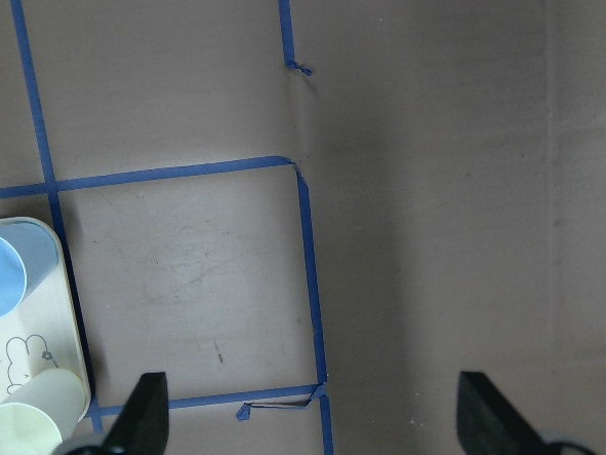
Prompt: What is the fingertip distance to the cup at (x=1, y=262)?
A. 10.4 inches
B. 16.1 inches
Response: B

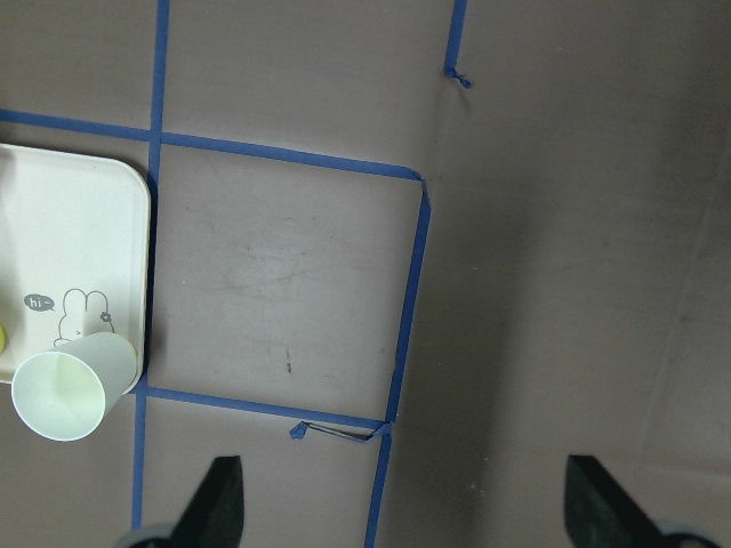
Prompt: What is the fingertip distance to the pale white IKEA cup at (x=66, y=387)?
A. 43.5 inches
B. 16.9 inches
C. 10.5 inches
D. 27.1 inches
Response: B

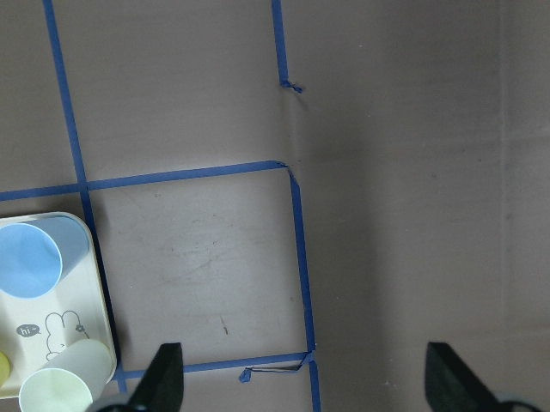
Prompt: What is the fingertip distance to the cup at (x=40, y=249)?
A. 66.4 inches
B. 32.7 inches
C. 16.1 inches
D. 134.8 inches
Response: C

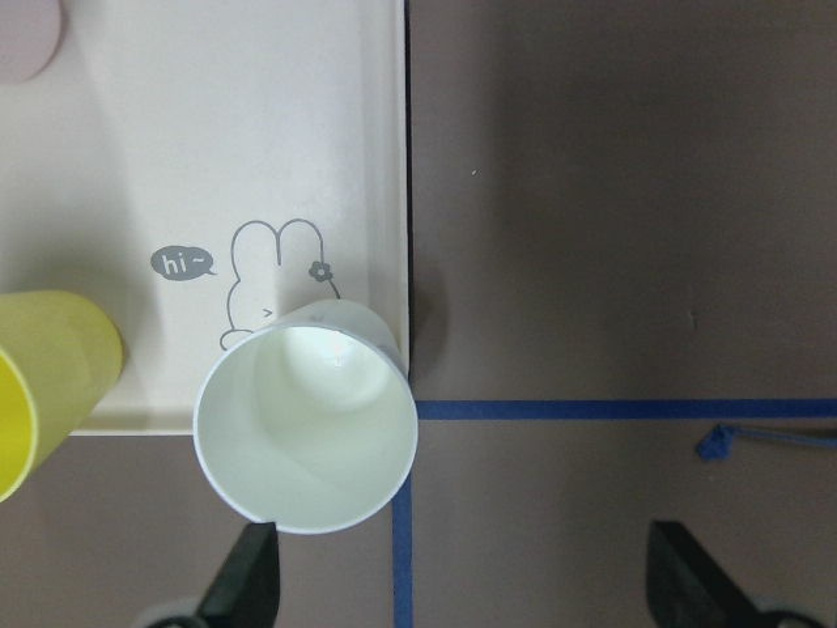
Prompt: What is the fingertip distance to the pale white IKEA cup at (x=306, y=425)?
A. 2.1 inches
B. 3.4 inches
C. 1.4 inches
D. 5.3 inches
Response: D

